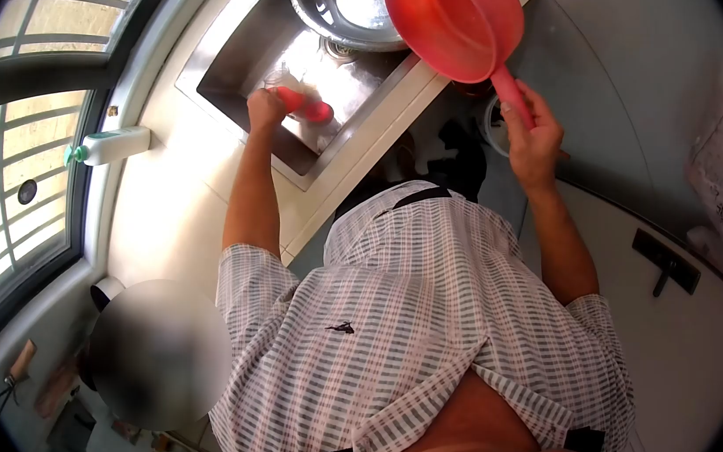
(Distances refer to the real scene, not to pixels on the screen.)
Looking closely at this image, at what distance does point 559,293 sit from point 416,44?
475 millimetres

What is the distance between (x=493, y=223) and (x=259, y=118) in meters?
0.450

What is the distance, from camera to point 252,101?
0.474m

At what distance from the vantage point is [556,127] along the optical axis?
24.7cm

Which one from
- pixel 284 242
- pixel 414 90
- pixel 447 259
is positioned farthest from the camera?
pixel 284 242

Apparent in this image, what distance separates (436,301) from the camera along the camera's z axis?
0.227 meters

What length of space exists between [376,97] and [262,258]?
1.227 feet

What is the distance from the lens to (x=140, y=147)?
0.538m

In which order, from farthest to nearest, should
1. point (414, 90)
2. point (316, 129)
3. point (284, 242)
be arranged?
point (316, 129)
point (284, 242)
point (414, 90)

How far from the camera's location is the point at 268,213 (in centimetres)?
41.0

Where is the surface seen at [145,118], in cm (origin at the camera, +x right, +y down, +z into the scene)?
(-58.4, -28.4, 51.0)

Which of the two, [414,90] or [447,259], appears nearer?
[447,259]

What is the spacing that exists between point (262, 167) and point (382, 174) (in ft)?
2.765

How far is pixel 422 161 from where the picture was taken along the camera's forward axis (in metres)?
1.299

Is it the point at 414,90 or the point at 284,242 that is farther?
the point at 284,242

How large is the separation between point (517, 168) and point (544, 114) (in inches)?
3.21

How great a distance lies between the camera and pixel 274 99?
1.554 ft

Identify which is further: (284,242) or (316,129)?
(316,129)

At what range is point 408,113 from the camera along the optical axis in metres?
0.501

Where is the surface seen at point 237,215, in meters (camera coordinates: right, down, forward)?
(-0.184, -0.015, 0.371)

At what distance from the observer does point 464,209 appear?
35.8cm

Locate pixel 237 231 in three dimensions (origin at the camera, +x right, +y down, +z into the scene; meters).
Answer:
(-0.181, 0.010, 0.365)

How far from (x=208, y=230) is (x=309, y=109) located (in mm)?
414
